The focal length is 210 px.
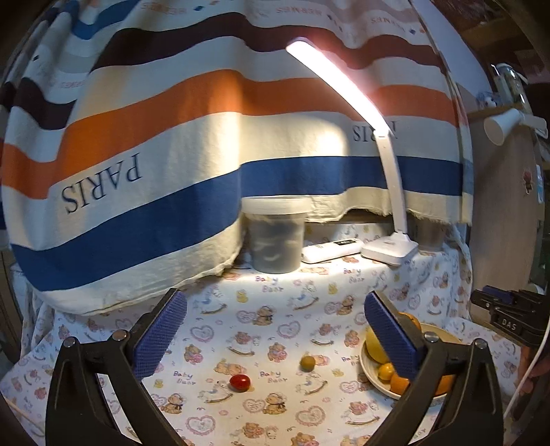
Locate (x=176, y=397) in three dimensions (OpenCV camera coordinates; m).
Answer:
(-0.131, 0.227, 0.192)

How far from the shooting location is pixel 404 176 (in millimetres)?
321

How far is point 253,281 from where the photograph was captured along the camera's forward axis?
281mm

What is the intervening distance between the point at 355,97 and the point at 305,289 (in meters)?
0.273

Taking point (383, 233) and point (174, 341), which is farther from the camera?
point (383, 233)

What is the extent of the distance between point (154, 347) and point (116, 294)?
198 mm

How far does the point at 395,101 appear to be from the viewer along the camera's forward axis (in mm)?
287

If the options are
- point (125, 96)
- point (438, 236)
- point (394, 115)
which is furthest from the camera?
point (438, 236)

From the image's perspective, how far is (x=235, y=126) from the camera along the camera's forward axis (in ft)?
0.818

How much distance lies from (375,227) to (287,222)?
258mm

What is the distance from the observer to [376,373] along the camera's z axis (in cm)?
23.2

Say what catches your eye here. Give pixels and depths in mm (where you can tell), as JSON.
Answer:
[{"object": "bowl", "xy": [446, 338]}, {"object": "red cherry tomato", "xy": [239, 381], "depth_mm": 227}, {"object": "lit white desk lamp", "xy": [390, 249], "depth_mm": 329}, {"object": "lidded plastic tub", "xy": [277, 236], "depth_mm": 292}, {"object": "white remote", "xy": [332, 250], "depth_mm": 354}, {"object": "small olive-green fruit", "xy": [307, 363], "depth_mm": 266}]

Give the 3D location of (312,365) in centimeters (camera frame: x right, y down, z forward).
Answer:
(5.9, 20.6, 26.7)

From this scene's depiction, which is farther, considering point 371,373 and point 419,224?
point 419,224

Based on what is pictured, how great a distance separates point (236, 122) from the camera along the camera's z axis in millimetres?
249

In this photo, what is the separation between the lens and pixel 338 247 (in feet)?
1.188

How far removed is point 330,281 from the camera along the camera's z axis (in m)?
0.299

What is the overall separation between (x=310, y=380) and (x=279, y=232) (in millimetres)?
224
